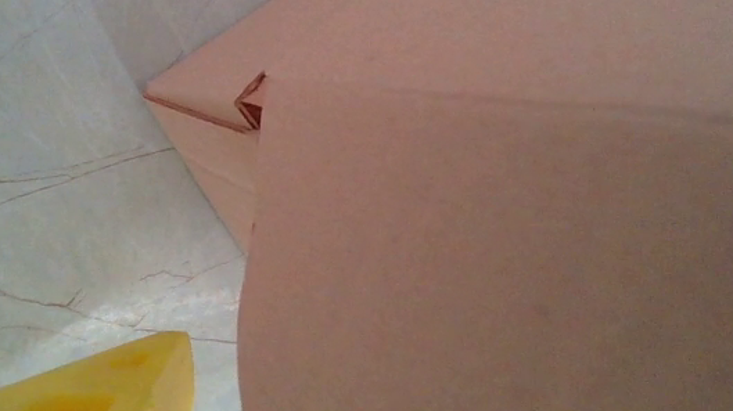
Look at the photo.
* **gripper-frame in-plane fingertip move to the paper box located at (480, 263):** right 2 centimetres; up 4 centimetres
* **the paper box located at (480, 263) depth:** 5 centimetres
